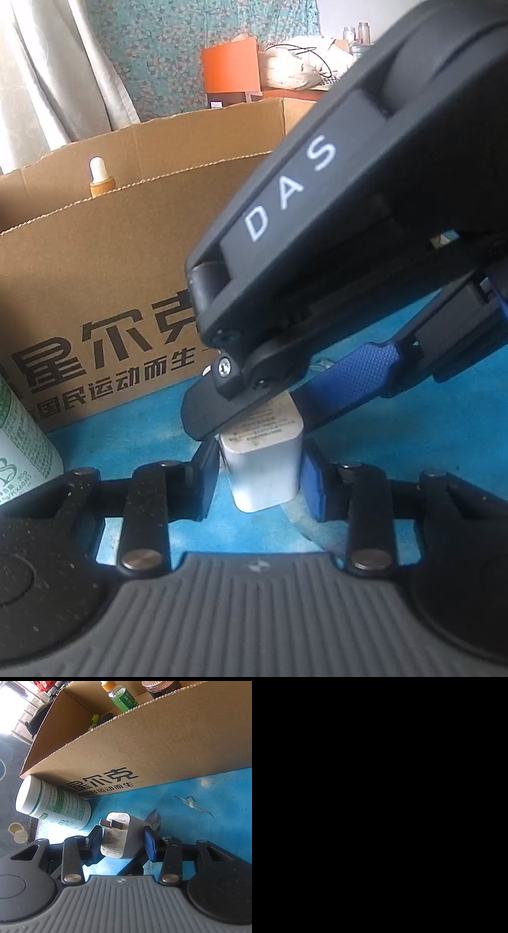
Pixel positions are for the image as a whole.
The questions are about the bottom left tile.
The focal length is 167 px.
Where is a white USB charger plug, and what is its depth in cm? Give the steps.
Pixel: (117, 837)
Opposite edges: (115, 858), (127, 813)
Span in the image = sqrt((127 - 115)^2 + (858 - 813)^2) = 47 px
True span: about 3.8 cm
Depth = focal length * true span / span in the image = 167 * 3.8 / 47 = 13.5 cm
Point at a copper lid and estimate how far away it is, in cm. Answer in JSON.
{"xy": [160, 682], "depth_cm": 21.0}
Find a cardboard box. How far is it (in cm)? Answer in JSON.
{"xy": [163, 739], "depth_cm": 12.3}
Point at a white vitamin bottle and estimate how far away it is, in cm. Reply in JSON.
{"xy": [52, 803], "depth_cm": 20.7}
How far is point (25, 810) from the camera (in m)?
0.192
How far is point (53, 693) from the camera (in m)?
1.189
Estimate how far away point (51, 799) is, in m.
0.206
